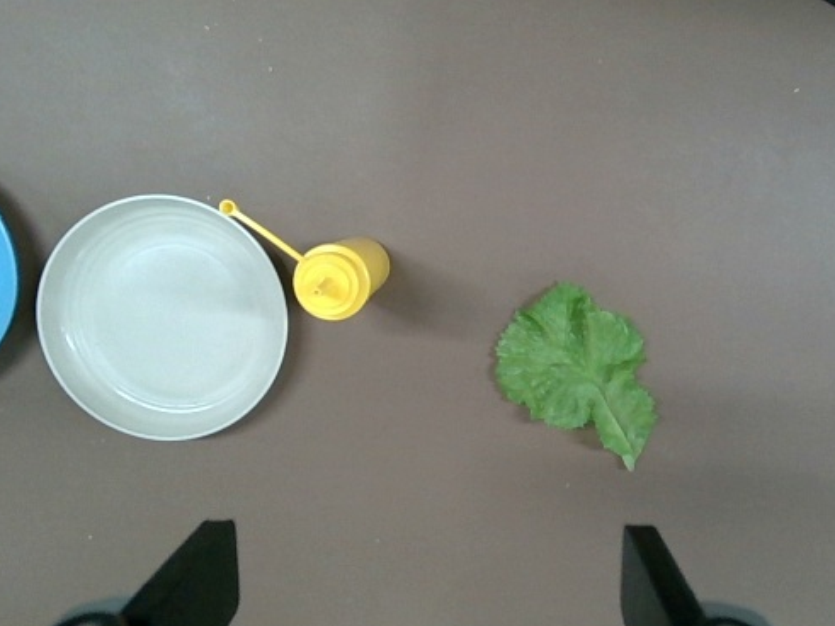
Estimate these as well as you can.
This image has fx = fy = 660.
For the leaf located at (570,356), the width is 14.4cm.
